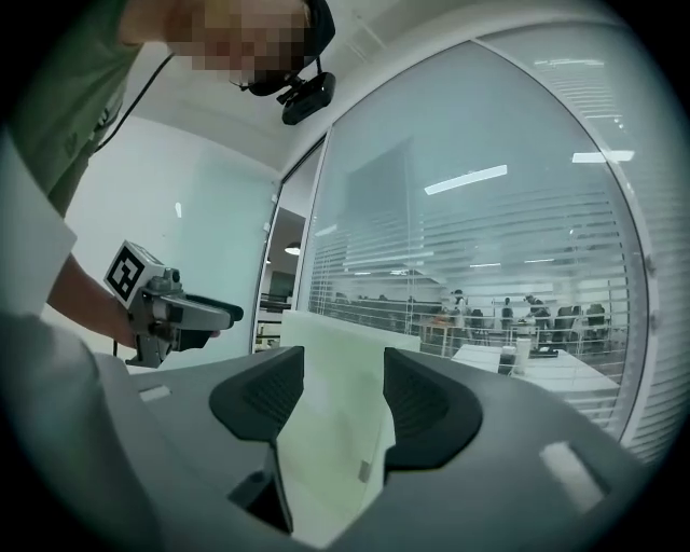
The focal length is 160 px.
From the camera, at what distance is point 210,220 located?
1134 millimetres

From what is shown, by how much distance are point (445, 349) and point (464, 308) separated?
0.093 metres

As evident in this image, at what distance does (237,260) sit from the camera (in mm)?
1290

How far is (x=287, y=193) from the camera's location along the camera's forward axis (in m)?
1.717

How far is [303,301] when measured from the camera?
2.398ft

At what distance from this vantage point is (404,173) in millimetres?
452

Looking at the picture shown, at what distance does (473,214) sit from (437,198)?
0.104 meters

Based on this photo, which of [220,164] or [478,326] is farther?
[220,164]

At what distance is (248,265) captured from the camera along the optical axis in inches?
53.37

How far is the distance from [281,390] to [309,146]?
62.07 inches

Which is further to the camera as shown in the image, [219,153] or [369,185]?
[219,153]

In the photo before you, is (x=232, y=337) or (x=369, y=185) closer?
(x=369, y=185)

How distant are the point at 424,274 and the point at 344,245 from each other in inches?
12.85

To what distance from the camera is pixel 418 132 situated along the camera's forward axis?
43.0 centimetres

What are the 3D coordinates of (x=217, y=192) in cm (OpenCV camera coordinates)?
(-118.3, -70.3, 116.3)

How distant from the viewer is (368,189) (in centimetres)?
56.3

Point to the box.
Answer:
[334,350]

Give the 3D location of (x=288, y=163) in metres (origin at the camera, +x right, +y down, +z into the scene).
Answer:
(-0.654, -1.173, 1.550)
